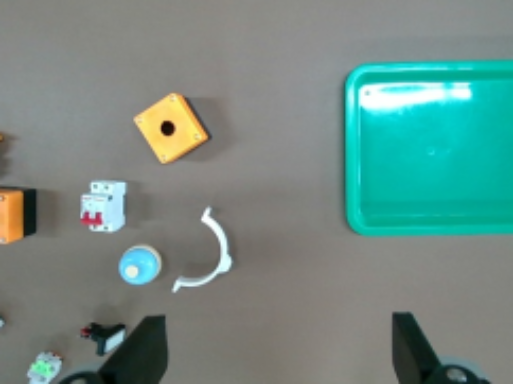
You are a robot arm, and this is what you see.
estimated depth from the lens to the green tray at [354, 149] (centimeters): 59
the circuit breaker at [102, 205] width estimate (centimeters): 6
